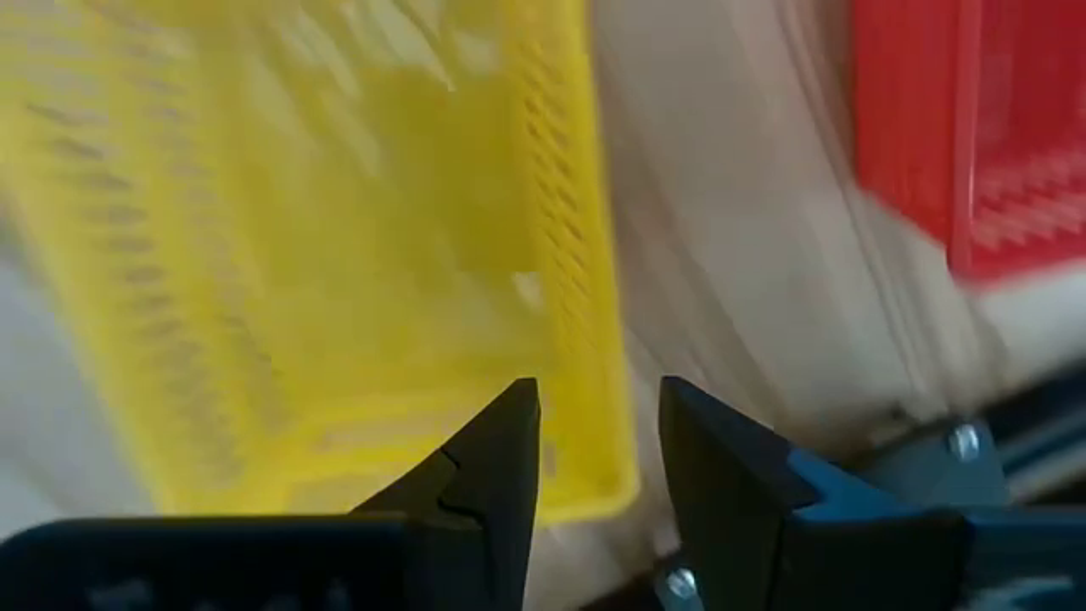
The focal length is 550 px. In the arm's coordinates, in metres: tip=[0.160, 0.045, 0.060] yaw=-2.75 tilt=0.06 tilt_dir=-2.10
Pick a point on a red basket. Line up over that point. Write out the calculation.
Red basket: pixel (971, 65)
Going straight down, the gripper lands at: (575, 301)
Offset right in the picture: about 0.078 m
Offset up in the picture: about 0.064 m
Picture right, in the arm's axes = (cos(yaw), sin(yaw)) = (cos(-2.75), sin(-2.75)) = (-0.924, -0.382)
Picture up, in the arm's axes = (-sin(yaw), cos(yaw)) = (0.382, -0.924)
Move = offset right * picture right + offset up * picture up = 0.078 * (-0.924, -0.382) + 0.064 * (0.382, -0.924) = (-0.048, -0.089) m
Target = tip + move = (0.160, 0.045) + (-0.048, -0.089) = (0.112, -0.044) m
Distance to move = sqrt((-0.048)^2 + (-0.089)^2) = 0.101 m
Lined up to begin with (within 0.02 m)? 0.101 >= 0.02, so no
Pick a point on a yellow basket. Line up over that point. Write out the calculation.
Yellow basket: pixel (302, 168)
Going straight down, the gripper lands at: (575, 301)
Offset right in the picture: about -0.079 m
Offset up in the picture: about 0.039 m
Picture right, in the arm's axes = (cos(yaw), sin(yaw)) = (cos(-2.75), sin(-2.75)) = (-0.924, -0.382)
Picture up, in the arm's axes = (-sin(yaw), cos(yaw)) = (0.382, -0.924)
Move = offset right * picture right + offset up * picture up = -0.079 * (-0.924, -0.382) + 0.039 * (0.382, -0.924) = (0.088, -0.006) m
Target = tip + move = (0.160, 0.045) + (0.088, -0.006) = (0.248, 0.039) m
Distance to move = sqrt(0.088^2 + (-0.006)^2) = 0.088 m
Lined up to begin with (within 0.02 m)? 0.088 >= 0.02, so no
